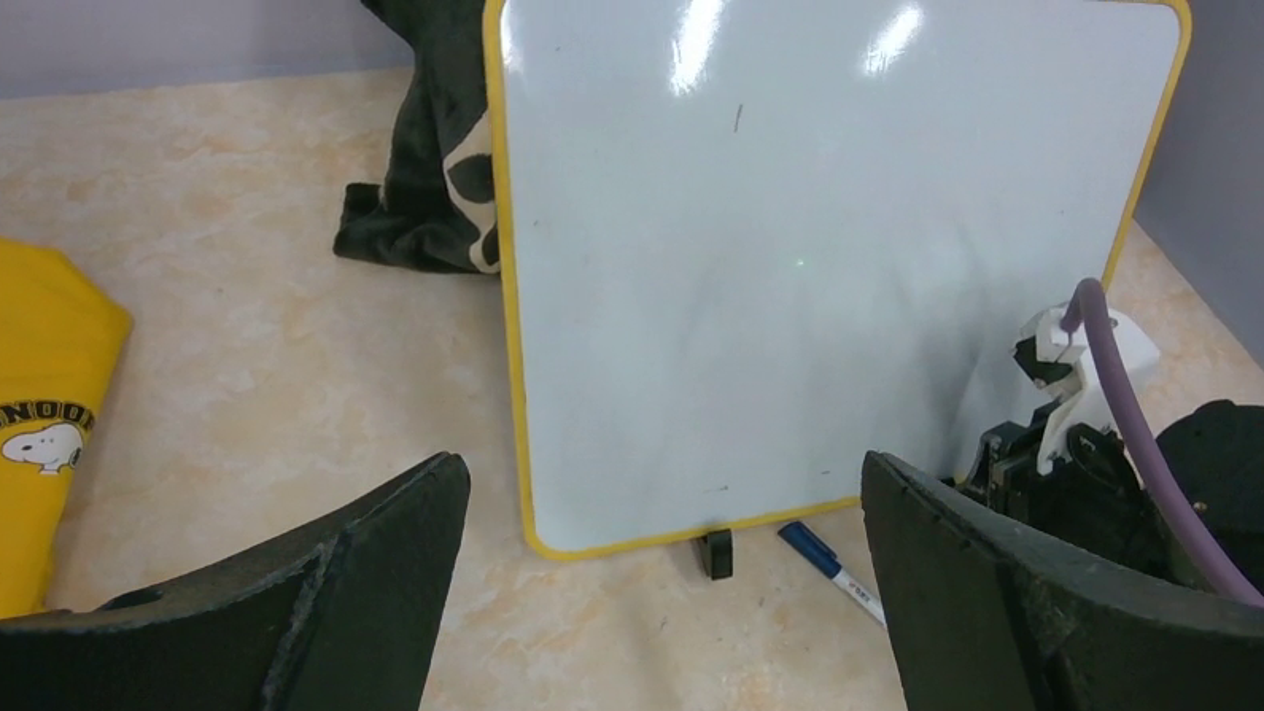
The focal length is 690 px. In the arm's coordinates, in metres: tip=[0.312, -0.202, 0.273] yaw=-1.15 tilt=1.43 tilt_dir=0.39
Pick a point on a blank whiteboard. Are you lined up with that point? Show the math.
Blank whiteboard: at (821, 183)
Spot straight below the gripper: (567, 668)
Error right in the image ~ 0.083 m
Error up in the image ~ 0.172 m
Image right, in the arm's axes = (cos(yaw), sin(yaw)) = (cos(-1.15), sin(-1.15)) = (0.408, -0.913)
Image up, in the arm's axes = (-sin(yaw), cos(yaw)) = (0.913, 0.408)
Move = error right * image right + error up * image up = 0.083 * (0.408, -0.913) + 0.172 * (0.913, 0.408) = (0.191, -0.006) m
Goal = tip + move = (0.312, -0.202) + (0.191, -0.006) = (0.503, -0.208) m
Length of the move = sqrt(0.191**2 + (-0.006)**2) = 0.191 m
Lined up (within 0.02 m)? 0.191 >= 0.02, so no
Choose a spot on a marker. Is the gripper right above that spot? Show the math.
Marker: at (797, 533)
Spot straight below the gripper: (567, 668)
Error right in the image ~ 0.133 m
Error up in the image ~ 0.080 m
Image right, in the arm's axes = (cos(yaw), sin(yaw)) = (cos(-1.15), sin(-1.15)) = (0.408, -0.913)
Image up, in the arm's axes = (-sin(yaw), cos(yaw)) = (0.913, 0.408)
Move = error right * image right + error up * image up = 0.133 * (0.408, -0.913) + 0.080 * (0.913, 0.408) = (0.127, -0.089) m
Goal = tip + move = (0.312, -0.202) + (0.127, -0.089) = (0.439, -0.291) m
Length of the move = sqrt(0.127**2 + (-0.089)**2) = 0.155 m
Lined up (within 0.02 m)? 0.155 >= 0.02, so no
